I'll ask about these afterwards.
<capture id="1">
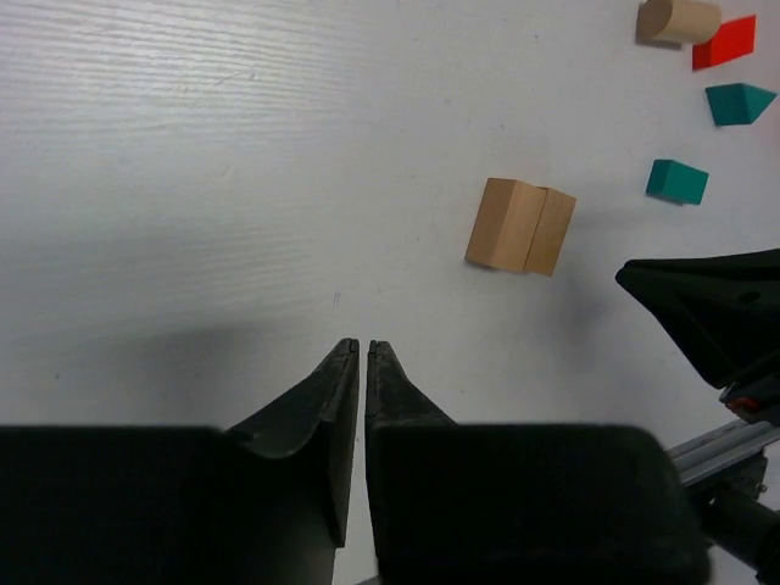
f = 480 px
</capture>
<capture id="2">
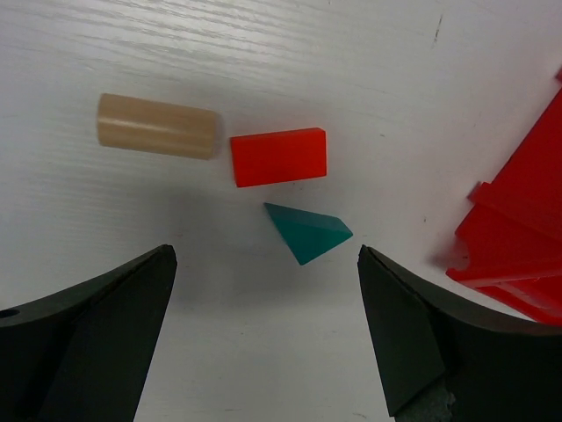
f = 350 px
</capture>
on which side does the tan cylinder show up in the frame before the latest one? Right
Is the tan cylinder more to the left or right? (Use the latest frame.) Left
